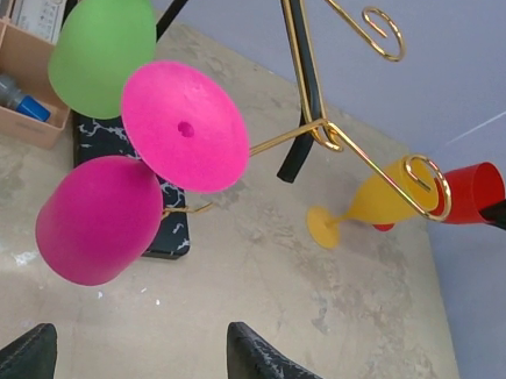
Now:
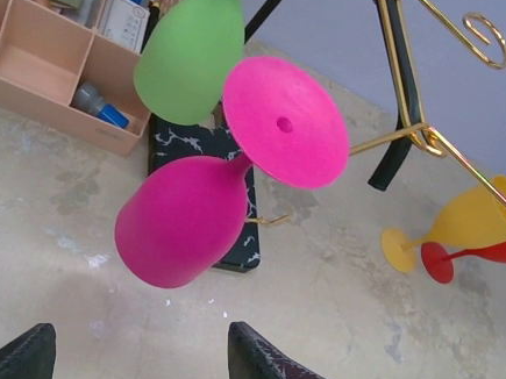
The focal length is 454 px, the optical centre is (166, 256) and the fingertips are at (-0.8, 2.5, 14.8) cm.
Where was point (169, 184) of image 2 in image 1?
[84, 185]
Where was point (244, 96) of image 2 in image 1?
[143, 104]
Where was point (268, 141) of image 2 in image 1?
[168, 147]
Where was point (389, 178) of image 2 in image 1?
[295, 171]
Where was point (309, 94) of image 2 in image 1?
[210, 98]
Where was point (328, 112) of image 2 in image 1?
[229, 115]
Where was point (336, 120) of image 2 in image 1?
[237, 122]
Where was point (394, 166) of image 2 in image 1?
[300, 160]
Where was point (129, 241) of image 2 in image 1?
[50, 242]
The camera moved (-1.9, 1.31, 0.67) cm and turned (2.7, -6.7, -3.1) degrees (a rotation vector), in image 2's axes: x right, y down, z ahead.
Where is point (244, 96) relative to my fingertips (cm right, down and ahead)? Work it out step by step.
In image 1: (143, 104)
Lens distortion: small
Corrected for the turn = (143, 104) rotated by (-2.7, 6.7, 3.1) degrees = (204, 128)
Parallax in x = 204 - 244 = -40 px
Pixels from centre = 204 - 166 = 38 px
Depth = (focal length × move right - pixels from centre × move ahead) / parallax = (454 × (-1.9) - 38 × 0.67) / (-40) = (-862.6 - 25.46) / (-40) = -888.06 / (-40) = 22.2 cm
Right of the camera = (x - centre x) × depth / focal length = (244 - 166) × 22.2 / 454 = 3.8 cm
Down from the camera = (y - centre y) × depth / focal length = (96 - 256) × 22.2 / 454 = -7.8 cm
From the fingertips = (right, down, depth) - fingertips = (3.8, -7.8, 22.2) - (-0.8, 2.5, 14.8) = (4.6, -10.3, 7.4) cm
Would closing now pinch that exact spot? no
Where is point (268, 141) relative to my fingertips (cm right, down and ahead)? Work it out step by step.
In image 1: (168, 147)
Lens distortion: small
Corrected for the turn = (168, 147) rotated by (-2.7, 6.7, 3.1) degrees = (226, 170)
Parallax in x = 226 - 268 = -42 px
Pixels from centre = 226 - 166 = 60 px
Depth = (focal length × move right - pixels from centre × move ahead) / parallax = (454 × (-1.9) - 60 × 0.67) / (-42) = (-862.6 - 40.2) / (-42) = -902.8 / (-42) = 21.5 cm
Right of the camera = (x - centre x) × depth / focal length = (268 - 166) × 21.5 / 454 = 4.8 cm
Down from the camera = (y - centre y) × depth / focal length = (141 - 256) × 21.5 / 454 = -5.4 cm
From the fingertips = (right, down, depth) - fingertips = (4.8, -5.4, 21.5) - (-0.8, 2.5, 14.8) = (5.6, -7.9, 6.7) cm
Would closing now pinch that exact spot? no
